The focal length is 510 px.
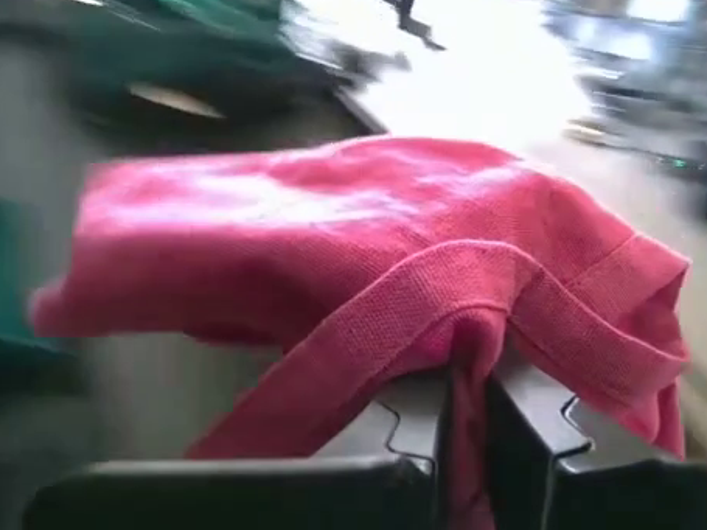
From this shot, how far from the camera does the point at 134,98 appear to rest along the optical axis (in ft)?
1.410

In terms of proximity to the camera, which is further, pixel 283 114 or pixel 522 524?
pixel 283 114

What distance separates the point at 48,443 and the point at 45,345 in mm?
55

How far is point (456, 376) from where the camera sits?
8.0 centimetres

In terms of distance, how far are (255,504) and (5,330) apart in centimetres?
28.8

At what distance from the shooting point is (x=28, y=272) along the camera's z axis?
31.1 centimetres

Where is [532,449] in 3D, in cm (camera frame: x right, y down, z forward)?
(2.3, 2.4, 6.2)

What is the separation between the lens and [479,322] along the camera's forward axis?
0.248 feet

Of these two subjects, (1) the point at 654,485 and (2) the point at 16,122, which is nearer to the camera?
(1) the point at 654,485

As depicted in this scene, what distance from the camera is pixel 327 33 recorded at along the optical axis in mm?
517

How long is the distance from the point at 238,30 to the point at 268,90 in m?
0.065

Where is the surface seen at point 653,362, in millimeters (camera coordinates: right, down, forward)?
(57, 18, 89)

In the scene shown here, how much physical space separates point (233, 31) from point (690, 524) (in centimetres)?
46.4

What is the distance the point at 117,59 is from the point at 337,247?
0.385 metres

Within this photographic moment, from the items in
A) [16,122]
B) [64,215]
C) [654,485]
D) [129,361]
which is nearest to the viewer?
[654,485]

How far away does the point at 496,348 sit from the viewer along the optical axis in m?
0.078

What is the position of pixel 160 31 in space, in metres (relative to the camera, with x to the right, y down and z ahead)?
(-0.141, -0.174, 0.397)

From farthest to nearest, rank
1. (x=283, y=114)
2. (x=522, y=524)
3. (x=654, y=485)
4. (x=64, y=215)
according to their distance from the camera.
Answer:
(x=283, y=114)
(x=64, y=215)
(x=522, y=524)
(x=654, y=485)

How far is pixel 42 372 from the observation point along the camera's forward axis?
0.896ft

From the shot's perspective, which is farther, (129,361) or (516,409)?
(129,361)

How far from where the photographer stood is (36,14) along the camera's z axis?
1.289 feet

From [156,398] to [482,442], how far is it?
233 millimetres

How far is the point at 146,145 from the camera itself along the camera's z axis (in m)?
0.419
